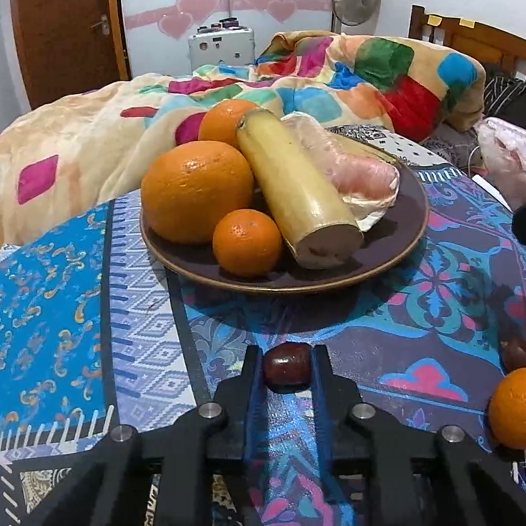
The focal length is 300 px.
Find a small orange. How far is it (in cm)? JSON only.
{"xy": [246, 238], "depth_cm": 13.0}
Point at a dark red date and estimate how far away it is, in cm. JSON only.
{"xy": [288, 361], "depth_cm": 11.6}
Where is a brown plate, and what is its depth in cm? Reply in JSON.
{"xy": [397, 232], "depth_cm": 16.5}
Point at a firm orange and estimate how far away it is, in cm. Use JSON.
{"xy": [198, 182], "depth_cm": 13.3}
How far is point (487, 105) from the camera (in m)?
0.73
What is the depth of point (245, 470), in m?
0.07
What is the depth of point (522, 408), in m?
0.08
